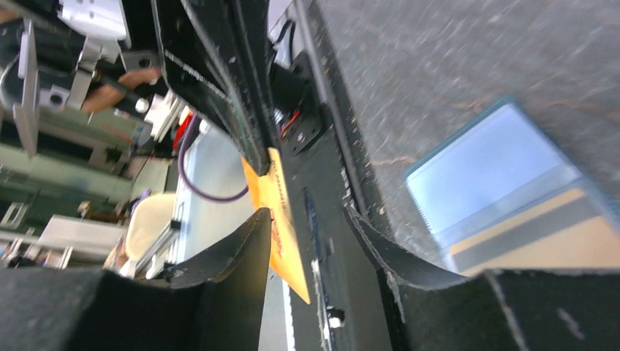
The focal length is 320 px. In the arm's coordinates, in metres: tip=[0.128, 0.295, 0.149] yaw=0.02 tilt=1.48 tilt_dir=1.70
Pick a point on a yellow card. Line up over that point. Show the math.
Yellow card: at (267, 186)
Where the gripper would land: (451, 266)
Error right in the image: about -0.014 m
Error up in the image: about 0.014 m
Image right, in the arm's axes = (cos(yaw), sin(yaw)) = (cos(0.02), sin(0.02)) = (1.000, 0.020)
Image up, in the arm's axes = (-sin(yaw), cos(yaw)) = (-0.020, 1.000)
Move = error right * image right + error up * image up = -0.014 * (1.000, 0.020) + 0.014 * (-0.020, 1.000) = (-0.014, 0.014) m
Goal = tip + move = (0.128, 0.295) + (-0.014, 0.014) = (0.114, 0.309) m
Length of the move = sqrt((-0.014)^2 + 0.014^2) = 0.01980 m
Lined up before the move (within 0.02 m)? 0.01980 < 0.02, so yes
